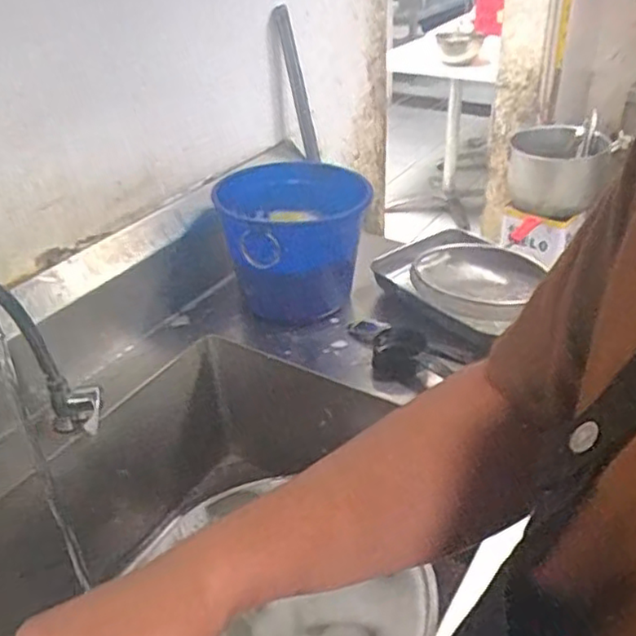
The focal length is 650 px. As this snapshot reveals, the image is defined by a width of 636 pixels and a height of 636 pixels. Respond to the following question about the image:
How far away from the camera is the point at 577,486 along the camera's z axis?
26.1 cm

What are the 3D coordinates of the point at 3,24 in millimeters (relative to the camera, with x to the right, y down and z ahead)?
(-227, -212, 471)

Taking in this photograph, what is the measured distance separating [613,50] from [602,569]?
2411mm

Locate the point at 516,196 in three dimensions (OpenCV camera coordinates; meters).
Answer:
(0.579, -0.353, 1.902)

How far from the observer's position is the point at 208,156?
93.6 cm

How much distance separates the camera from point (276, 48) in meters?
0.90

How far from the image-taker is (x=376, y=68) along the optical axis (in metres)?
1.21

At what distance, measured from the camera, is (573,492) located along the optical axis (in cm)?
26.4

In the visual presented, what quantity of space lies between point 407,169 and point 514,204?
2.991ft

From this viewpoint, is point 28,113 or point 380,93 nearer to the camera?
point 28,113

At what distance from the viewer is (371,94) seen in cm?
122.0

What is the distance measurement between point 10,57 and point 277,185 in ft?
1.47

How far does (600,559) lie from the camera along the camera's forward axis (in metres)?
0.24

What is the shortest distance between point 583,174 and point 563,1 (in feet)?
1.57

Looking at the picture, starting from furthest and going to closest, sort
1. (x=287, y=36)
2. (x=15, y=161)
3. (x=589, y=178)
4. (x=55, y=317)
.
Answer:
(x=589, y=178), (x=287, y=36), (x=55, y=317), (x=15, y=161)

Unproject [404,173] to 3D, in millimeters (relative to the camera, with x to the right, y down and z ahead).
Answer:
(362, -604, 2722)

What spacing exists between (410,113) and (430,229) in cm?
62.5

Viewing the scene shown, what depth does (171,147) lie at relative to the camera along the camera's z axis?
2.800 ft

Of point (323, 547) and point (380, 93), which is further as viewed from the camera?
point (380, 93)

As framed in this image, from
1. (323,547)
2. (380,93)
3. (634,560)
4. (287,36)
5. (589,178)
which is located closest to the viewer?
(634,560)

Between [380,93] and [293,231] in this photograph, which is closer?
[293,231]

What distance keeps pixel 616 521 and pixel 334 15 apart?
949 mm

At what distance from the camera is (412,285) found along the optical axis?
0.96 metres
